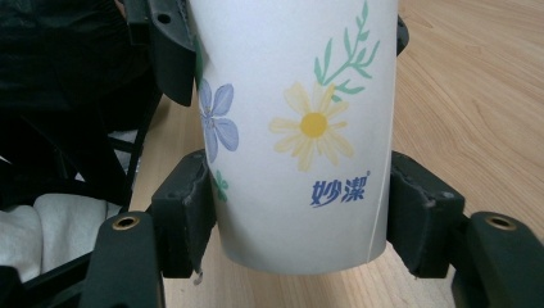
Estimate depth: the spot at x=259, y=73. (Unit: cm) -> 6.7 cm
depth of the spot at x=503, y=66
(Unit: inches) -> 11.2 in
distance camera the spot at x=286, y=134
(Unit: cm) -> 6.9 cm
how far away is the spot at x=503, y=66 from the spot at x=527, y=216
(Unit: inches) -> 7.2 in
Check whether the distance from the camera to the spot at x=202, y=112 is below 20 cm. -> yep
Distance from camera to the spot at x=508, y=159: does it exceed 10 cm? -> yep
